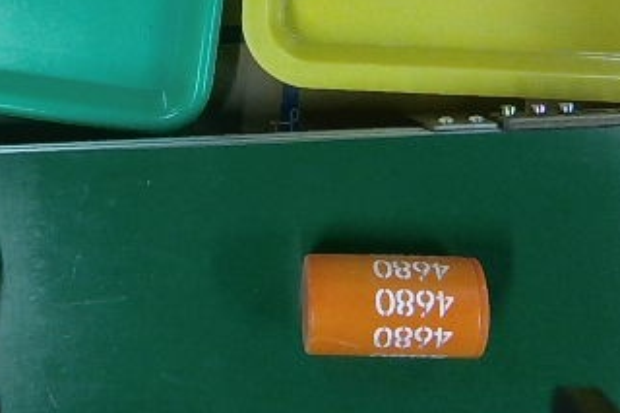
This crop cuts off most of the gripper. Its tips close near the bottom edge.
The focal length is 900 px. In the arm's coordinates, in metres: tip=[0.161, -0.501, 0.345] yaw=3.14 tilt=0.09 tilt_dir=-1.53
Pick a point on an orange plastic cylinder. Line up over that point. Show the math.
Orange plastic cylinder: pixel (369, 305)
Going straight down, the gripper lands at: (233, 193)
Gap right in the picture ≈ 0.060 m
Gap up in the picture ≈ -0.049 m
Picture right, in the arm's axes = (cos(yaw), sin(yaw)) = (cos(3.14), sin(3.14)) = (-1.000, 0.002)
Picture up, in the arm's axes = (-sin(yaw), cos(yaw)) = (-0.002, -1.000)
Move = gap right × picture right + gap up × picture up = 0.060 × (-1.000, 0.002) + (-0.049) × (-0.002, -1.000) = (-0.060, 0.049) m
Goal = tip + move = (0.161, -0.501) + (-0.060, 0.049) = (0.101, -0.452) m
Distance to move = √((-0.060)² + 0.049²) = 0.077 m
Lined up before the move (within 0.02 m)? 0.077 ≥ 0.02, so no
